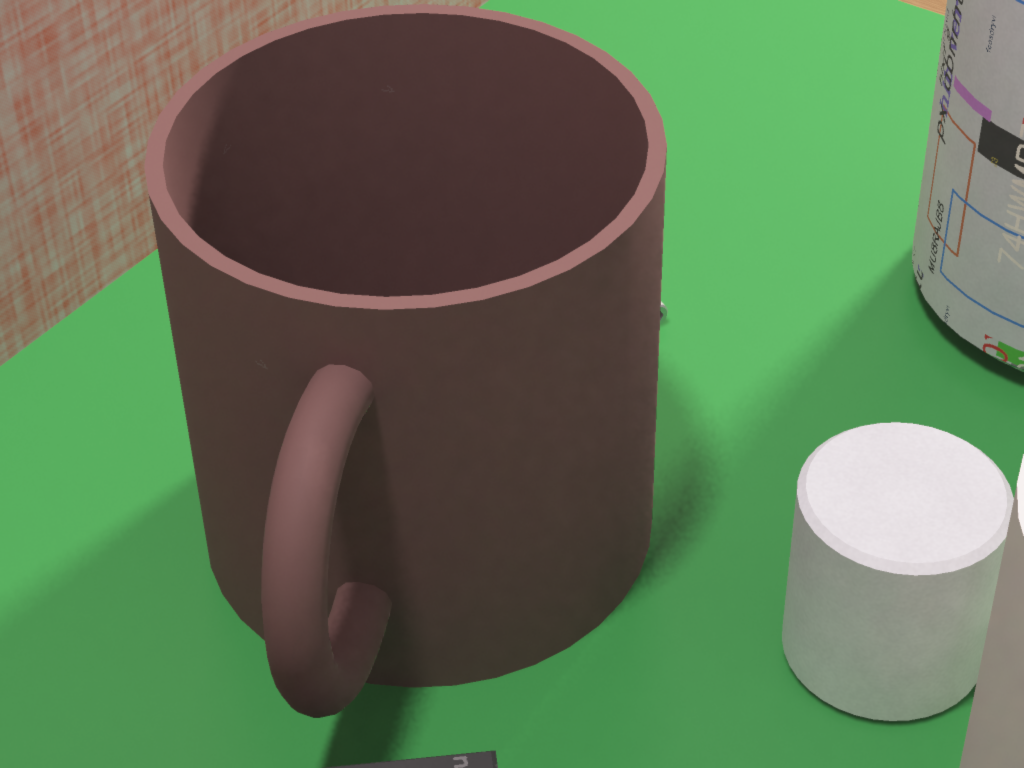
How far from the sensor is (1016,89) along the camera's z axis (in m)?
0.386

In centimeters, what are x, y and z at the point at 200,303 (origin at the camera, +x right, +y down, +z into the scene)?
(-4.9, -1.3, 33.0)

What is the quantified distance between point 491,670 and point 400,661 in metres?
0.017

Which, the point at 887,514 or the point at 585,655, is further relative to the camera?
the point at 585,655

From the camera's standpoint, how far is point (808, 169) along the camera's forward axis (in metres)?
0.484

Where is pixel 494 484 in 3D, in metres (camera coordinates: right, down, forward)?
(-0.003, 0.016, 0.340)

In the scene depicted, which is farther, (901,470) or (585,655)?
(585,655)

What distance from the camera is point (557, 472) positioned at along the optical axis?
34.5 cm

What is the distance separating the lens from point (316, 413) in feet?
1.017

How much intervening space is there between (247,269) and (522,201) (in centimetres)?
8.9

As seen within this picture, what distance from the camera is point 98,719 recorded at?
0.366 meters

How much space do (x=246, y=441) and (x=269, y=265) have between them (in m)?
0.061

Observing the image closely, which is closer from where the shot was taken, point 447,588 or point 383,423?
point 383,423

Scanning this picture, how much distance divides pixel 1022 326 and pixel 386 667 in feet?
0.480

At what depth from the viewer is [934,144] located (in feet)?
1.381

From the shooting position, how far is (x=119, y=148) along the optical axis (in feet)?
1.449

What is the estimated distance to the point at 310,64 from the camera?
375 millimetres
